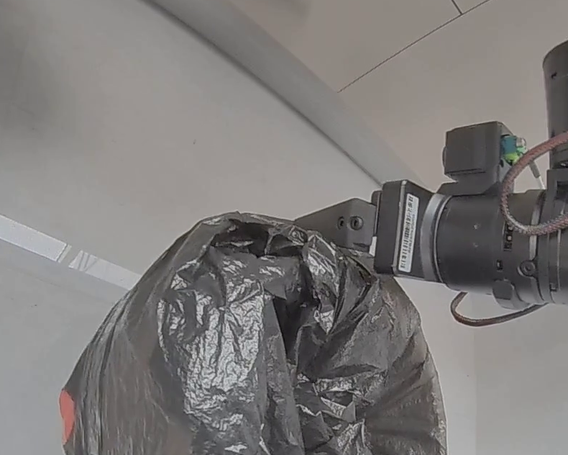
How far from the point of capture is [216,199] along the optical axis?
0.51 meters

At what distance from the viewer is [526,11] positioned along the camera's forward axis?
43.1 cm

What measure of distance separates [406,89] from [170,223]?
424 mm

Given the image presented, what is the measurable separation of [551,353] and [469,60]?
0.77 m

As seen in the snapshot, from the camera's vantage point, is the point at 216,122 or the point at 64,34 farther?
the point at 216,122

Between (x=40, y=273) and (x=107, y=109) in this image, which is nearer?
(x=40, y=273)

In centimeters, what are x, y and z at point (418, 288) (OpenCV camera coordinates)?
(32.1, 13.8, 85.5)

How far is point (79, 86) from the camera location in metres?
0.42

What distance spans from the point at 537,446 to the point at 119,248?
1.02 meters

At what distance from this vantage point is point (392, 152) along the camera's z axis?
71.2cm

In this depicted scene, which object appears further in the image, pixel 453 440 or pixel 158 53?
pixel 453 440

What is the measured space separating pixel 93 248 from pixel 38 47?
0.27m

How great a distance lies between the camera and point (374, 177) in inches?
33.47

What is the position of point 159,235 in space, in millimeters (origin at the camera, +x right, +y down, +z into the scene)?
(-147, 6, 431)

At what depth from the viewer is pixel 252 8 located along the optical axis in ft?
1.66

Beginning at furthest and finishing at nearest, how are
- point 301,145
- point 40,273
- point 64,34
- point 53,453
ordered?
point 301,145
point 64,34
point 40,273
point 53,453

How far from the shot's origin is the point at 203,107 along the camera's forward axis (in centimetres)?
55.2

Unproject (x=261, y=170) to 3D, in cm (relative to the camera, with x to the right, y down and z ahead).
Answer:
(-3.5, -9.0, 59.3)

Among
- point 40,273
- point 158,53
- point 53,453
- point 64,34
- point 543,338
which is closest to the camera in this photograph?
point 53,453

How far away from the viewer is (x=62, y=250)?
0.34 metres

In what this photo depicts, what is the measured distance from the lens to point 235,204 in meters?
0.53

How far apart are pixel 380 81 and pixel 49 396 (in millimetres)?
613

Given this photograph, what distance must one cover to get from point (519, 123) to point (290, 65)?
40.1 centimetres
